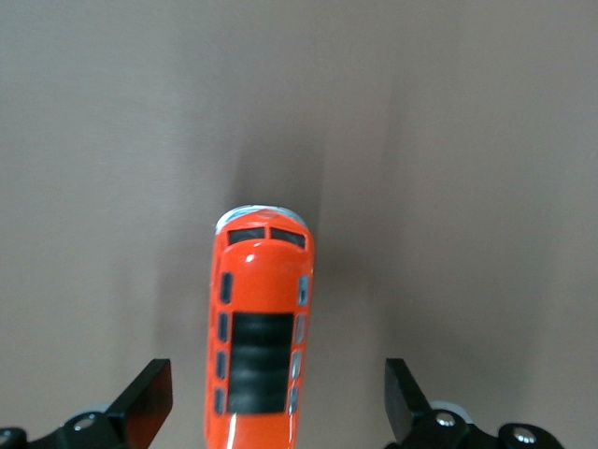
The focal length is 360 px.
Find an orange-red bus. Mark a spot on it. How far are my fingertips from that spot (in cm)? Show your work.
Where the fingertips would meet: at (279, 365), depth ≈ 16.4 cm
Orange-red bus: at (263, 262), depth ≈ 15.4 cm
Forward = object depth - fingertip depth = 15.4 - 16.4 = -1.0 cm
Right of the fingertips ≈ -0.6 cm
Down from the fingertips ≈ -4.8 cm
Distance = √(forward² + right² + down²) = √((-1.0)² + (-0.6)² + (-4.8)²) = 4.9 cm
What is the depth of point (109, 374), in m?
0.210
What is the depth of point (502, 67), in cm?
22.3
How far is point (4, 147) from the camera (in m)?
0.185
